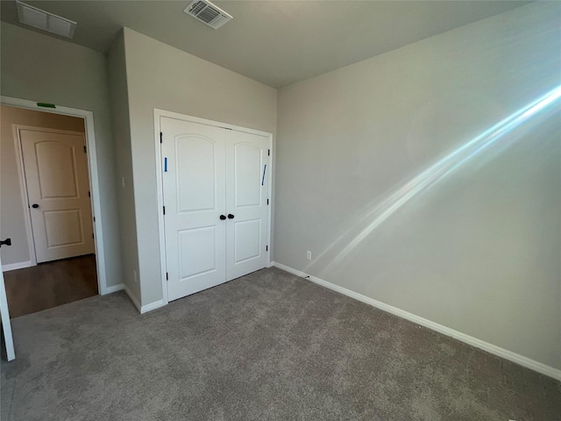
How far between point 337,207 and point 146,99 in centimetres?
234

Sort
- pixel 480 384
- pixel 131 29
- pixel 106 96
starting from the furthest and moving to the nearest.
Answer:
pixel 106 96 > pixel 131 29 > pixel 480 384

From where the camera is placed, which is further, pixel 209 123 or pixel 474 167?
pixel 209 123

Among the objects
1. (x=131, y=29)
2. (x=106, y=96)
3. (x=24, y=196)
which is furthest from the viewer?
(x=24, y=196)

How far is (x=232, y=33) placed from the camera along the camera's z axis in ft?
6.77

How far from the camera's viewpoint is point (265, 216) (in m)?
3.51

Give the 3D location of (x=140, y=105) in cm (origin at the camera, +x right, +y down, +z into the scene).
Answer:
(-133, -99, 217)

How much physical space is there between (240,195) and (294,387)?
7.21 feet

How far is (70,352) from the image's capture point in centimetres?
184

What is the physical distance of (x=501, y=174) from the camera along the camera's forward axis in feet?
6.05

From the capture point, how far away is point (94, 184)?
2562 mm

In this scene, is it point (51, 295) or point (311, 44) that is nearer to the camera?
point (311, 44)

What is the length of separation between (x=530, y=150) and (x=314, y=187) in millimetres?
1971

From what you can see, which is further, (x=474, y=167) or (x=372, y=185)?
(x=372, y=185)

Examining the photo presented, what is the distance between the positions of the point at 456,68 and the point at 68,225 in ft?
18.4

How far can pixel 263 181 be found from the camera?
133 inches

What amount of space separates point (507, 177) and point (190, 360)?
290 centimetres

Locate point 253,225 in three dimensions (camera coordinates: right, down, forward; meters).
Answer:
(-0.39, 0.23, 3.38)

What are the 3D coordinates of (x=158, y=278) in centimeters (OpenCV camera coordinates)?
(-132, 73, 247)

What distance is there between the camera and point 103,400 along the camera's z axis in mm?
1458

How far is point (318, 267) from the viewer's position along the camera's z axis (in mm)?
3121

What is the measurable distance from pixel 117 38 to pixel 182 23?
76cm

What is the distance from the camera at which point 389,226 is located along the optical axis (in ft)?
8.09
